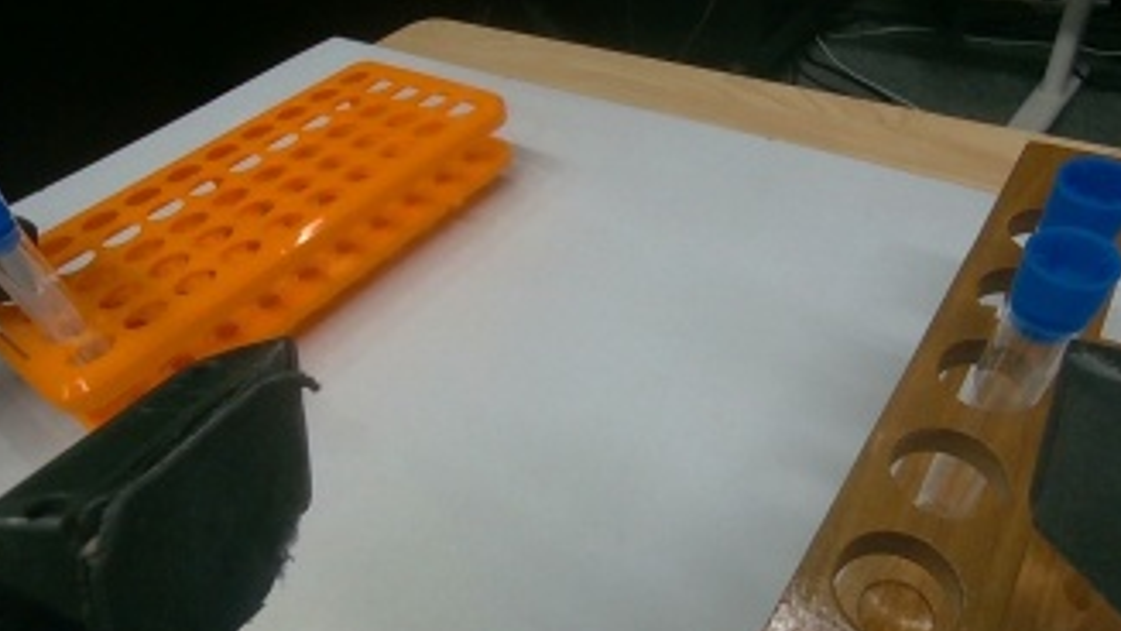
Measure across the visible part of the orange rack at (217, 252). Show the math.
Real size ~ 23.9 cm
Opposite edges: (13, 366), (497, 102)
Size in the image = sqrt((497 - 13)**2 + (366 - 102)**2) = 551 px
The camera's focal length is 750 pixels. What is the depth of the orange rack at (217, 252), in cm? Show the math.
Distance = focal length * real size / size in the image = 750 * 23.9 / 551 = 32.5 cm
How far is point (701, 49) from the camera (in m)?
1.58
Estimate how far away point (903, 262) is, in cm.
32.4
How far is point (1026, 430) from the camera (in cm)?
15.6
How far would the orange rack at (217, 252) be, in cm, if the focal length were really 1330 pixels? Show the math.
Distance = focal length * real size / size in the image = 1330 * 23.9 / 551 = 57.7 cm
